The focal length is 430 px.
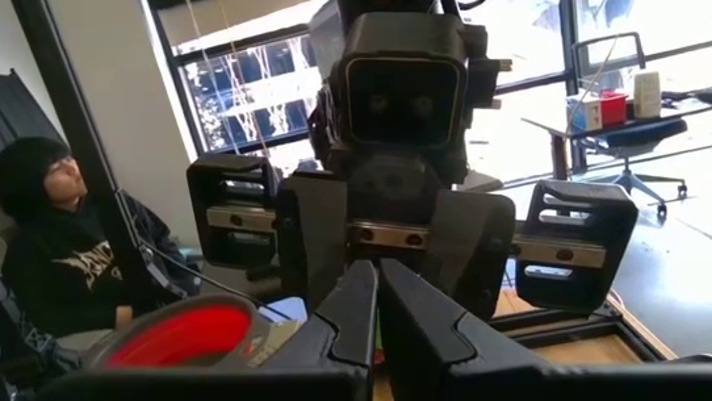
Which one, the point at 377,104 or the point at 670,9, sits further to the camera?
the point at 670,9

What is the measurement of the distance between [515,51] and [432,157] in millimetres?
3629

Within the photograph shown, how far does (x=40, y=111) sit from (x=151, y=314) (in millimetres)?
3064

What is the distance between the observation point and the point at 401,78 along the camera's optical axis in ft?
0.55

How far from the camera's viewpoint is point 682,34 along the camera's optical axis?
331.5cm

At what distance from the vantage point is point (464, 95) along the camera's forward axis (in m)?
0.17

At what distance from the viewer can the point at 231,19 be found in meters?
3.34

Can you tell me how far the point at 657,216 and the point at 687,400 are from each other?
3.33m

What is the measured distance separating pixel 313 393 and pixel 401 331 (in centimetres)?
4.9

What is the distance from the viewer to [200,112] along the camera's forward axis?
11.714 feet

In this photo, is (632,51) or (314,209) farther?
(632,51)

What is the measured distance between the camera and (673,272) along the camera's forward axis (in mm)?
2198

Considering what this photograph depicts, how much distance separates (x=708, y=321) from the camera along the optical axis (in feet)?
6.00

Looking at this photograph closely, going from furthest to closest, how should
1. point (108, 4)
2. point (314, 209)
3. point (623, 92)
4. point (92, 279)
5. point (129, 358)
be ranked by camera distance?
point (108, 4), point (623, 92), point (92, 279), point (129, 358), point (314, 209)

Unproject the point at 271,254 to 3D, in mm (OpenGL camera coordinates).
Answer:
(-42, -26, -208)

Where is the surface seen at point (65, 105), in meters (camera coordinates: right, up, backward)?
(-0.408, 0.132, -0.574)

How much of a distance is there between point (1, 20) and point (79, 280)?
2578 millimetres

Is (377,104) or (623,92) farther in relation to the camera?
(623,92)

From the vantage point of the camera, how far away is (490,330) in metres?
0.07

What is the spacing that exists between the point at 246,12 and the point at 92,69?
126.6 centimetres

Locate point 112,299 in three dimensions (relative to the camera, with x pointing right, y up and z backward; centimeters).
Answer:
(-73.5, -29.7, -124.5)

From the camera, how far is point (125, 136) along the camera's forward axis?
3328mm

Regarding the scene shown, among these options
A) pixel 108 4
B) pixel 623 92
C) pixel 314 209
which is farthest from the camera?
pixel 108 4
